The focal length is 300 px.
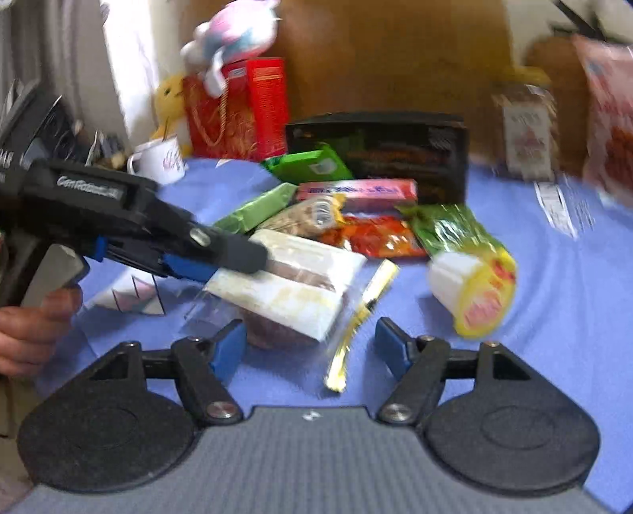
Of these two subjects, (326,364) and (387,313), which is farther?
(387,313)

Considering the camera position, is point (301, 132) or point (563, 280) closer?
point (563, 280)

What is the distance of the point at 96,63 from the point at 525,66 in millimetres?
1063

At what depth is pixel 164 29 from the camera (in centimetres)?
57.1

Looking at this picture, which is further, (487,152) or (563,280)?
(487,152)

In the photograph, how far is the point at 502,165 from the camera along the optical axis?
0.34 meters

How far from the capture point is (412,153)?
0.24 meters

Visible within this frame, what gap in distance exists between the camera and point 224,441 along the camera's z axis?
0.152 ft

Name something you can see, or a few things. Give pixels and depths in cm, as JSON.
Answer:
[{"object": "mug", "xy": [161, 157], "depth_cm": 45.4}, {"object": "red gift bag", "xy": [234, 114], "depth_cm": 48.0}]

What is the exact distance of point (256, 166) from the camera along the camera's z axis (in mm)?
469

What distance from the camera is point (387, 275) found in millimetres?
189

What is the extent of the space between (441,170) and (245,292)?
0.19 m

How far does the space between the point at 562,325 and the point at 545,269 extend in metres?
0.05

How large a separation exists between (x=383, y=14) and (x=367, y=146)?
0.32 meters

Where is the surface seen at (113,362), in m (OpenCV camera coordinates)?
(-0.060, 0.032, 0.069)

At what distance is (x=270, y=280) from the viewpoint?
157 mm

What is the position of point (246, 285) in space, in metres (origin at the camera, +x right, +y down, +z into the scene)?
(-0.037, 0.015, 0.156)

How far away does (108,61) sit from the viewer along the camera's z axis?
0.54 meters
